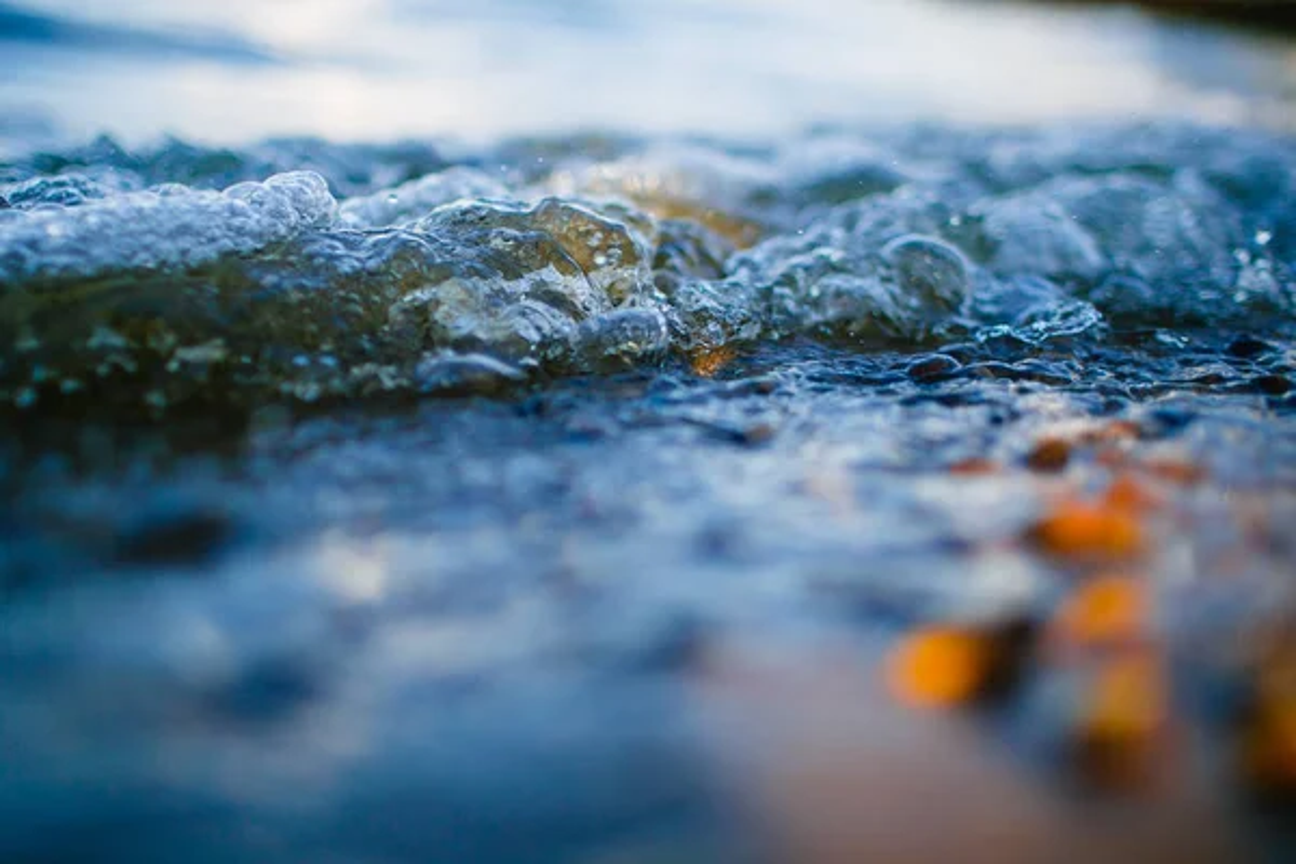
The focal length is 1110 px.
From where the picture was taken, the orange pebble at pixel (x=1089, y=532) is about 19.9 cm away.
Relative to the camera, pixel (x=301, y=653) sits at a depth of 16.6 cm.
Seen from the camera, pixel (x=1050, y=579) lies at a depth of 18.3 cm.
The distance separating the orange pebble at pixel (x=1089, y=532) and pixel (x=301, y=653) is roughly 13.6 cm.
